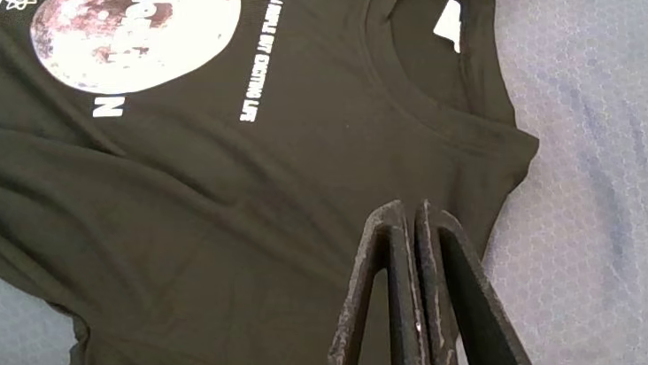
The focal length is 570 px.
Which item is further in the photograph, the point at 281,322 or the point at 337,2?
the point at 337,2

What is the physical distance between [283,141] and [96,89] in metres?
0.125

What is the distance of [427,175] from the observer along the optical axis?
325 mm

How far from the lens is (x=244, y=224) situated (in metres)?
0.327

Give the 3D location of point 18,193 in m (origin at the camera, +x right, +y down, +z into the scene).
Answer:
(-0.174, 0.007, 0.335)

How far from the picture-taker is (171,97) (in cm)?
36.6

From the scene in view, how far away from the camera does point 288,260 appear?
0.320m

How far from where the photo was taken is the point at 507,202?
31.4 cm

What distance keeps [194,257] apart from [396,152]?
0.427 feet

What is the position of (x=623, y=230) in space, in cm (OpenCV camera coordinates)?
(16.6, 2.7, 30.3)

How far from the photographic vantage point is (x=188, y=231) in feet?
1.077

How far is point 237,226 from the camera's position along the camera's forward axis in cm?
32.6

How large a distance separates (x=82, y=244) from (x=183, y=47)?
144mm

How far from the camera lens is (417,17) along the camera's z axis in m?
0.387

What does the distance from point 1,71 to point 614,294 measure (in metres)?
0.396

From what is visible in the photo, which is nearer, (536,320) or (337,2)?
(536,320)

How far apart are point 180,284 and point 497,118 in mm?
209

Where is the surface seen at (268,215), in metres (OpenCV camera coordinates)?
(-0.031, 0.020, 0.330)

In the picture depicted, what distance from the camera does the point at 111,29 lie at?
0.400 metres

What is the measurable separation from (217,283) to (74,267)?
0.263ft
